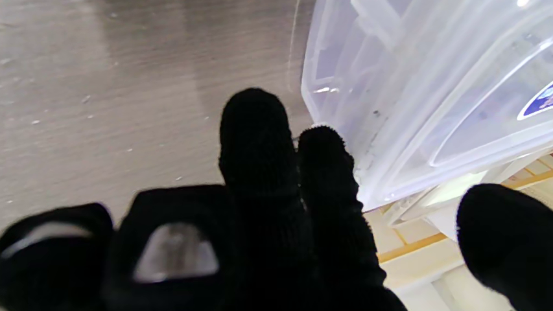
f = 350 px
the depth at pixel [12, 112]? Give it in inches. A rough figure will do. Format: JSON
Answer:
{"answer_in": 5}
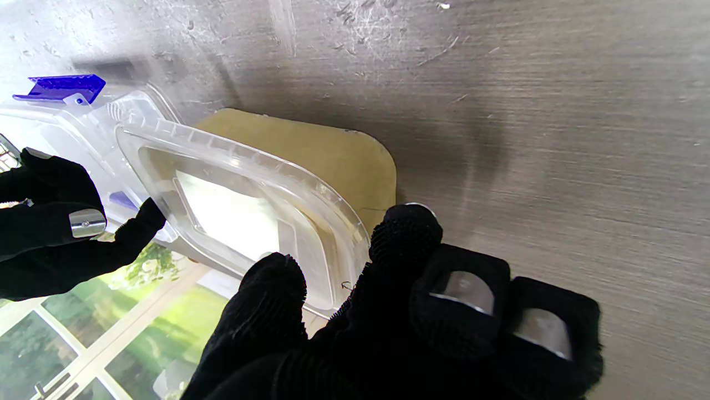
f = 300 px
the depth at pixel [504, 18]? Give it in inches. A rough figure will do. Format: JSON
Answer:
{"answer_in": 4}
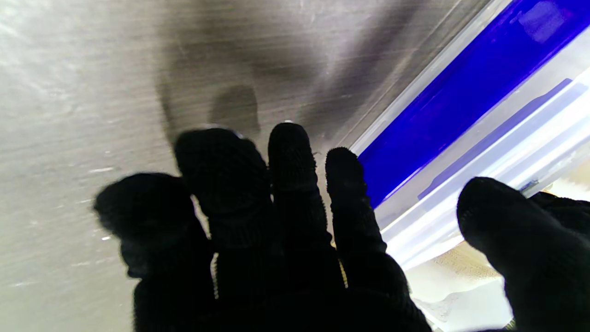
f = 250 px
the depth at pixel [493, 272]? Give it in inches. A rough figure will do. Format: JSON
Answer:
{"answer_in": 21}
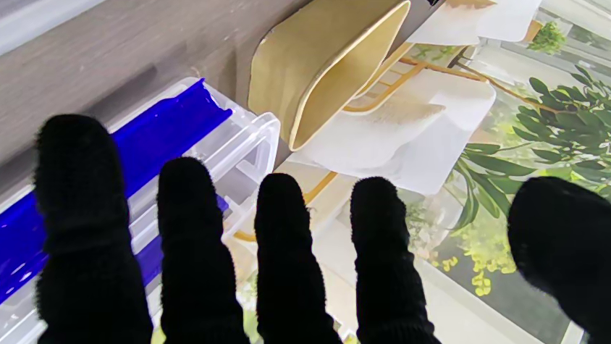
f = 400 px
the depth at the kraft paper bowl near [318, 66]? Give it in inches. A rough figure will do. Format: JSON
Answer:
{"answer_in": 12}
